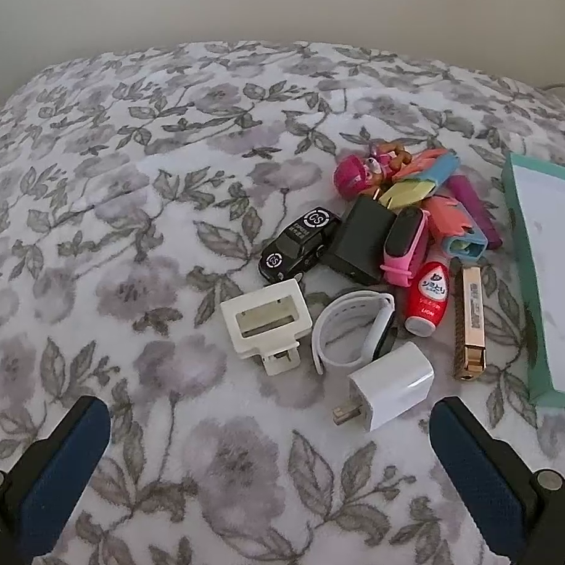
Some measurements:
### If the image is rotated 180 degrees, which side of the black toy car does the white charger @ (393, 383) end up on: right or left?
left

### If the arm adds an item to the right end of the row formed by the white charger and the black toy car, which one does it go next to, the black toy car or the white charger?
the white charger

